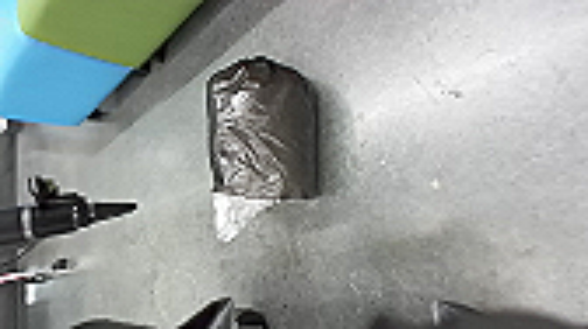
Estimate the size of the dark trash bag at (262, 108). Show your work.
True span ≈ 30.3 cm
Endpoints: (262, 57), (262, 197)
Apparent span = 197 − 57 = 140 px
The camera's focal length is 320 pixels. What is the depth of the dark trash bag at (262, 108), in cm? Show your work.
Depth = focal length × true span ÷ apparent span = 320 × 30.3 ÷ 140 = 69.3 cm
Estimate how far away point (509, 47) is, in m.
0.568
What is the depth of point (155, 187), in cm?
124.7
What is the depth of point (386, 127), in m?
0.691
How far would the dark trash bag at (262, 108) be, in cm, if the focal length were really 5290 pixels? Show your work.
Depth = focal length × true span ÷ apparent span = 5290 × 30.3 ÷ 140 = 1144.9 cm
